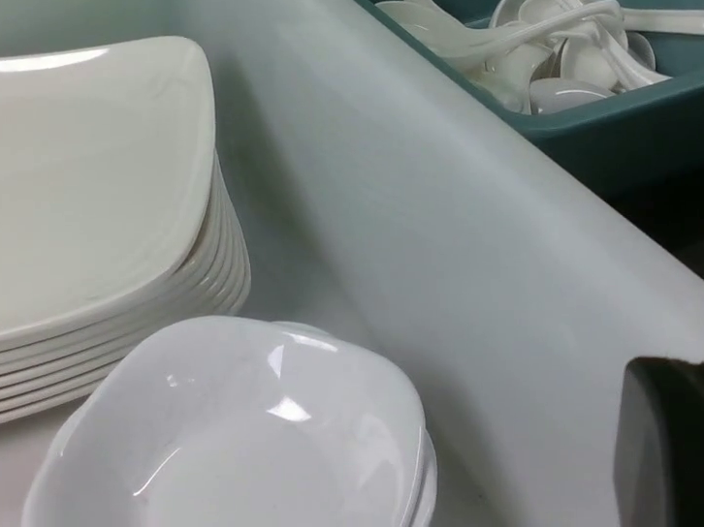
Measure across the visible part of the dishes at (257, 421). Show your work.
True size ≈ 13.2 cm
Edge pixels: (68, 421), (425, 421)
Apparent size = 425 − 68 = 357 px
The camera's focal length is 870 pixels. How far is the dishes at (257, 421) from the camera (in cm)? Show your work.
Distance = focal length × true size ÷ apparent size = 870 × 13.2 ÷ 357 = 32.2 cm
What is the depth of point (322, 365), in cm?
34.3
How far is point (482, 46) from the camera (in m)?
0.571
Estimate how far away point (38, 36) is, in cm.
55.3
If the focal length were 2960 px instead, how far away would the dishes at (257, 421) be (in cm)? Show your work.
Distance = focal length × true size ÷ apparent size = 2960 × 13.2 ÷ 357 = 109.4 cm
